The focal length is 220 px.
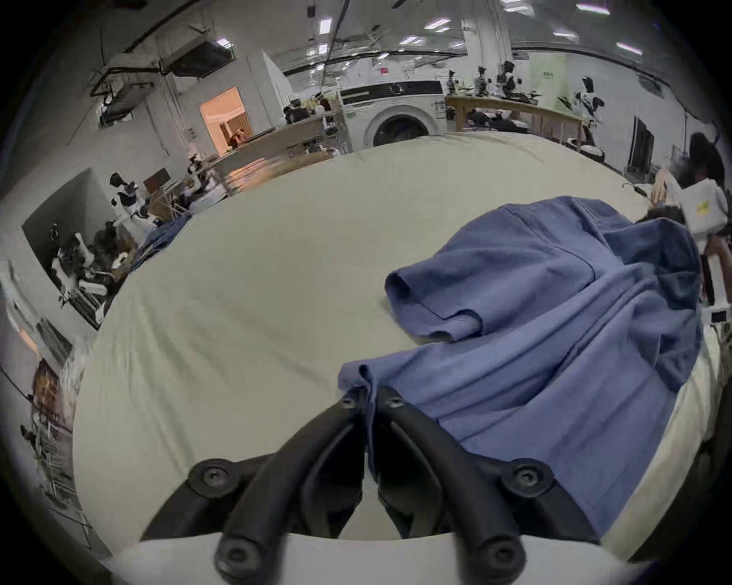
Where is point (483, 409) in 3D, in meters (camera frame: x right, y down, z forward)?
(0.075, 0.074, 0.112)

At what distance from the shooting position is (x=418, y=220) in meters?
0.294

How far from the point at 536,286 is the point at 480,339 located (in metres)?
0.084

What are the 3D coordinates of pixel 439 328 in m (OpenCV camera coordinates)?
(0.052, 0.025, 0.148)

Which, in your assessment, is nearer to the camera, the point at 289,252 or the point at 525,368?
the point at 525,368

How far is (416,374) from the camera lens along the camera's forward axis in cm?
12.4

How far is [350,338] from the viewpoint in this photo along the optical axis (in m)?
0.190

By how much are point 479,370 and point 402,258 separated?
15.8 cm

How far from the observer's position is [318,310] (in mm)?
218

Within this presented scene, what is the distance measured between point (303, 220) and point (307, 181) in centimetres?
25.3

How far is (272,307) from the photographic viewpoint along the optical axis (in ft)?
0.768

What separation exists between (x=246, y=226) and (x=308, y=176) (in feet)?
0.886

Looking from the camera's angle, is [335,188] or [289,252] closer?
[289,252]

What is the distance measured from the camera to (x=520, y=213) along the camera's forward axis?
0.228m

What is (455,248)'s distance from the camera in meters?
0.217

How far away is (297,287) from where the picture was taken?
248 millimetres

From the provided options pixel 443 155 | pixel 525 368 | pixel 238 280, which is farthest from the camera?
pixel 443 155

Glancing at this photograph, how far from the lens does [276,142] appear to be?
971 mm

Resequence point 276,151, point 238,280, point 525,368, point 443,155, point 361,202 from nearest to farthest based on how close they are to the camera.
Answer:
1. point 525,368
2. point 238,280
3. point 361,202
4. point 443,155
5. point 276,151

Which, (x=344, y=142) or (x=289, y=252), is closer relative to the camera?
(x=289, y=252)

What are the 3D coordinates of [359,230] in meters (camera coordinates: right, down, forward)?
(-0.010, -0.090, 0.302)

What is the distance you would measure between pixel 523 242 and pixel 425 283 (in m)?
0.140

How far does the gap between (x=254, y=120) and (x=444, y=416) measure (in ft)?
20.973
